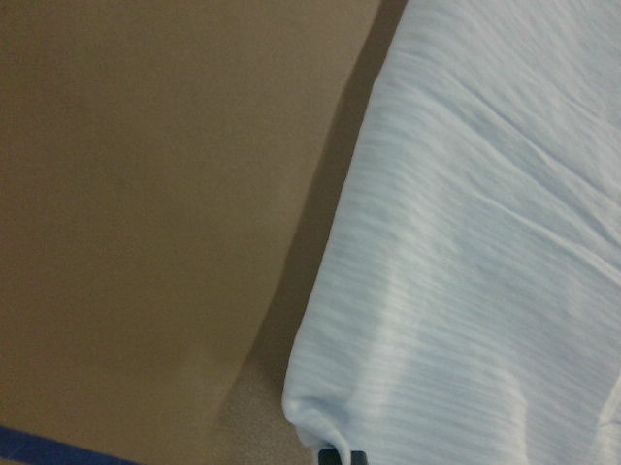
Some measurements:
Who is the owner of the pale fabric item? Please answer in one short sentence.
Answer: The photo does not show who owns the fabric item.
Let me know the depth of the surface at (25,408).
Answer: 5.6 in
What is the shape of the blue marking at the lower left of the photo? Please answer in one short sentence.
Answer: The blue marking is a straight, narrow strip.
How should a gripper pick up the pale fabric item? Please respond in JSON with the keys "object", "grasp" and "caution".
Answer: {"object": "pale fabric item", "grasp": "Pinch a fold or an edge of the fabric gently and lift slowly.", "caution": "Avoid dragging or pulling sharply, as the soft material may bunch up or stretch."}
